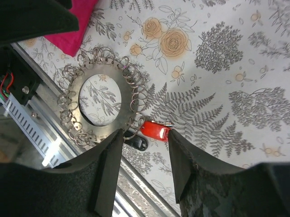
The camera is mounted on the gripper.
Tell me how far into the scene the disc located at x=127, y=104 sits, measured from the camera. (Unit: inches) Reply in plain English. About 10.7 inches.
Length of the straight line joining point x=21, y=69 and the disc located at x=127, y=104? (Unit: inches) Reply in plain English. Roughly 9.4 inches.
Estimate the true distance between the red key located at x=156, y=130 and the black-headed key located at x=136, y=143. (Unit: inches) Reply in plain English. About 1.5 inches apart.
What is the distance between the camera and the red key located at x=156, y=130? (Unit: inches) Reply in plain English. About 10.1 inches from the camera.
